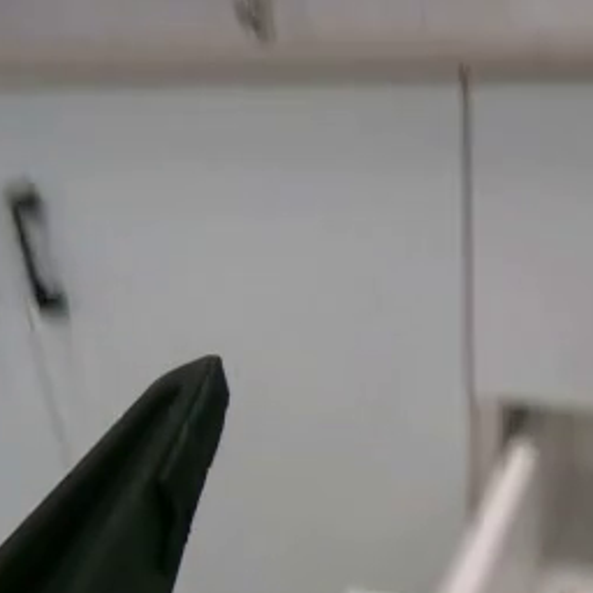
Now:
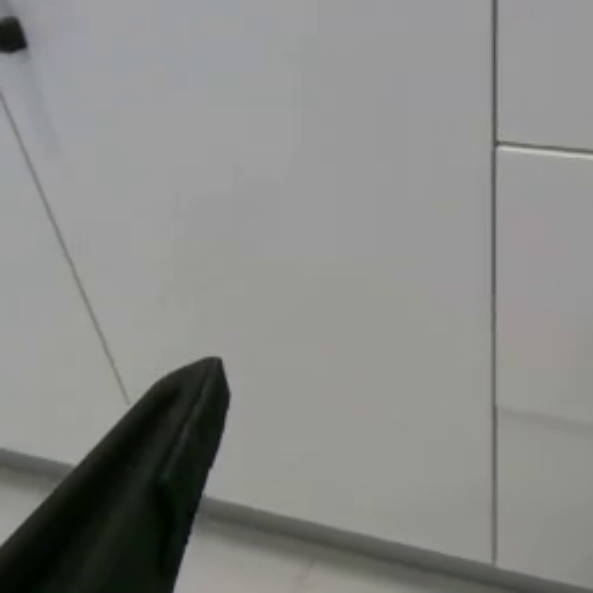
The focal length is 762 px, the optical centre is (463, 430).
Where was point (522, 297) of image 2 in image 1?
hidden
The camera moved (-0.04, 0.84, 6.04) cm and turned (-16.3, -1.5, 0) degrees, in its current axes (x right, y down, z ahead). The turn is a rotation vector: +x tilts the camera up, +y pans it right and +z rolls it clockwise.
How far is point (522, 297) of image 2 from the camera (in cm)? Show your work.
In image 1: hidden, so can't triangulate
Estimated depth ≈ 53.7 cm
